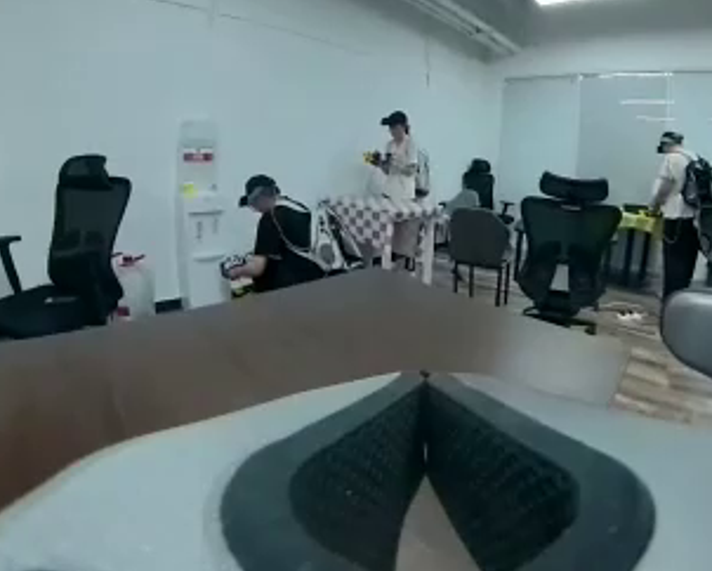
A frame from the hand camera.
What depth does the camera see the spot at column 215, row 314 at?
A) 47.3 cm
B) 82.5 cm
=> B
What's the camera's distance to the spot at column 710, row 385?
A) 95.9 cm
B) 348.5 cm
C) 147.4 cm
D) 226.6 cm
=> C
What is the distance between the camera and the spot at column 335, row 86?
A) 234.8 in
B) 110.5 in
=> B
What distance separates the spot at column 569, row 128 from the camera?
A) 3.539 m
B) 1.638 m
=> A
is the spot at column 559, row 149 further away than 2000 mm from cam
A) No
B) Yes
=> B
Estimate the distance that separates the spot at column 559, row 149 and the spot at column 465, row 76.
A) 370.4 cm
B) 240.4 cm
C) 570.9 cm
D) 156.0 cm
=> D
